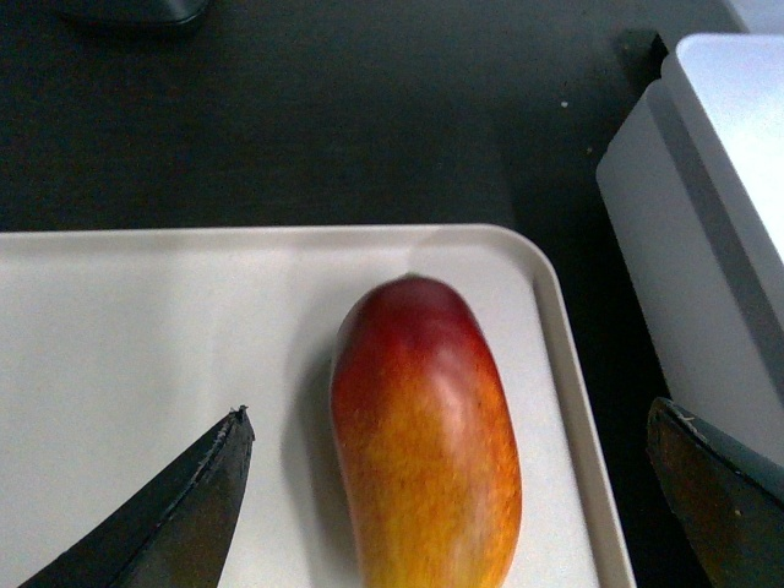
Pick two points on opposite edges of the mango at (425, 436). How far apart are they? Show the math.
True span ≈ 5.5 cm
Opposite edges: (338, 454), (509, 419)
Span in pixels = √((509 - 338)² + (454 - 419)²) = 175 px
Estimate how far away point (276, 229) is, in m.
0.230
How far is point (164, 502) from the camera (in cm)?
7.3
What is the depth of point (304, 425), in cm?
19.8
